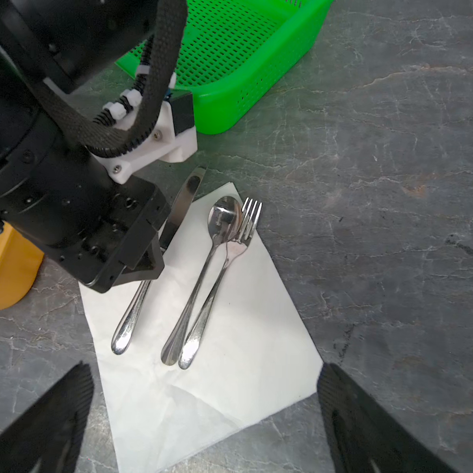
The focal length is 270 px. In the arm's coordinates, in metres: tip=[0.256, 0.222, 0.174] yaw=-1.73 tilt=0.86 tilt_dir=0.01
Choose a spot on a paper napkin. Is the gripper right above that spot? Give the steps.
Paper napkin: pixel (231, 369)
Spot straight below the gripper: (236, 355)
Error right in the image ≈ -0.005 m
Error up in the image ≈ -0.011 m
Image right, in the arm's axes = (cos(yaw), sin(yaw)) = (cos(-1.73), sin(-1.73)) = (-0.159, -0.987)
Image up, in the arm's axes = (-sin(yaw), cos(yaw)) = (0.987, -0.159)
Move = error right · image right + error up · image up = -0.005 · (-0.159, -0.987) + (-0.011) · (0.987, -0.159) = (-0.010, 0.007) m
Target = tip + move = (0.256, 0.222) + (-0.010, 0.007) = (0.246, 0.229) m
Distance to move = √((-0.010)² + 0.007²) = 0.012 m
Lined up (within 0.02 m)? 0.012 < 0.02, so yes
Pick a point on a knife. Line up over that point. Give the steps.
Knife: pixel (133, 315)
Spot straight below the gripper: (236, 355)
Error right in the image ≈ -0.101 m
Error up in the image ≈ 0.034 m
Image right, in the arm's axes = (cos(yaw), sin(yaw)) = (cos(-1.73), sin(-1.73)) = (-0.159, -0.987)
Image up, in the arm's axes = (-sin(yaw), cos(yaw)) = (0.987, -0.159)
Move = error right · image right + error up · image up = -0.101 · (-0.159, -0.987) + 0.034 · (0.987, -0.159) = (0.050, 0.094) m
Target = tip + move = (0.256, 0.222) + (0.050, 0.094) = (0.306, 0.316) m
Distance to move = √(0.050² + 0.094²) = 0.106 m
Lined up already (within 0.02 m)? 0.106 ≥ 0.02, so no
